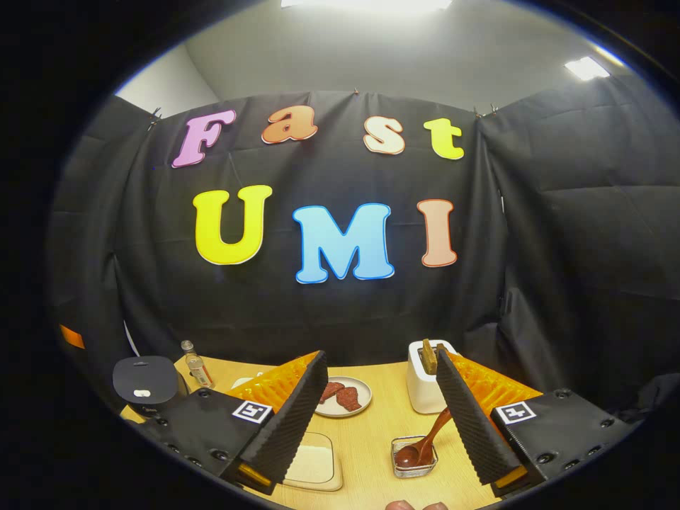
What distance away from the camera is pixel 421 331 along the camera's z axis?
2.784 ft

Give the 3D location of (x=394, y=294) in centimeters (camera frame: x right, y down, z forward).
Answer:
(20.7, 17.1, 83.4)

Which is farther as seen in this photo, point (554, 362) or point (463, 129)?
point (463, 129)

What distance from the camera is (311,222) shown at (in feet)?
2.594

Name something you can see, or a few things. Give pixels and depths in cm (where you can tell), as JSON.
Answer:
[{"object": "white box", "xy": [425, 386], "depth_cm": 39.9}, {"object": "chopstick holder", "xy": [414, 455]}]

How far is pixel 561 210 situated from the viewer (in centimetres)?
52.7

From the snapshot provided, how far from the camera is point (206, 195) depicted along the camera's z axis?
2.387 ft

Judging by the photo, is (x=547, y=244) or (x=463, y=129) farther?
(x=463, y=129)

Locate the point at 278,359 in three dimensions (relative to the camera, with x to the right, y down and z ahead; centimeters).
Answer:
(-25.9, 44.8, 76.9)

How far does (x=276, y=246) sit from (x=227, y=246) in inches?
7.39

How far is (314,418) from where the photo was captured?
44.0 centimetres

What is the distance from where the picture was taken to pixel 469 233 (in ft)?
2.924

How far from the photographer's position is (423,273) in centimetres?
85.7

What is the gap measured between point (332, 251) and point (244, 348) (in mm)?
552

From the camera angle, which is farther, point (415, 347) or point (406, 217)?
point (406, 217)

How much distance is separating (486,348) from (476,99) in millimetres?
1777

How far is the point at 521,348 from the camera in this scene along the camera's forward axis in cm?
62.0

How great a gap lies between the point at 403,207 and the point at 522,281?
642mm
